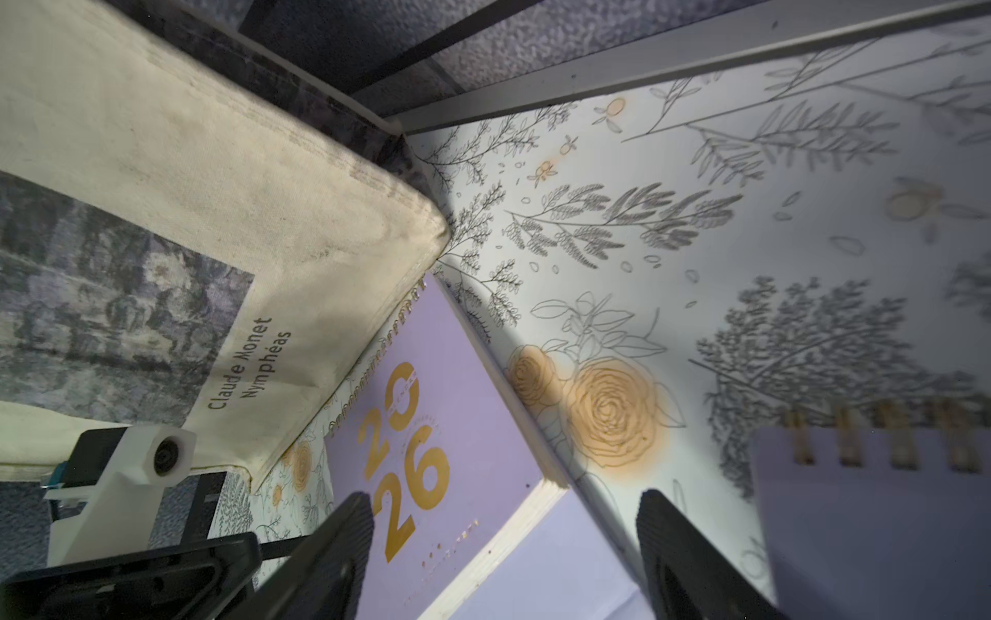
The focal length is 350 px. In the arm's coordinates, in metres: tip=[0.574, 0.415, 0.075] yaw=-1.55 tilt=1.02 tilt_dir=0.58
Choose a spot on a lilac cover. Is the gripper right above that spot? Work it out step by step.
Lilac cover: pixel (497, 474)
Where the gripper would land: (594, 492)
Error right in the image ≈ -0.036 m
Error up in the image ≈ 0.005 m
Image right, in the arm's axes = (cos(yaw), sin(yaw)) = (cos(-1.55), sin(-1.55)) = (0.021, -1.000)
Image up, in the arm's axes = (-sin(yaw), cos(yaw)) = (1.000, 0.021)
Move = error right · image right + error up · image up = -0.036 · (0.021, -1.000) + 0.005 · (1.000, 0.021) = (0.004, 0.036) m
Goal = tip + move = (0.574, 0.415) + (0.004, 0.036) = (0.578, 0.451) m
Length of the move = √(0.004² + 0.036²) = 0.036 m
Lined up (within 0.02 m)? 0.036 ≥ 0.02, so no
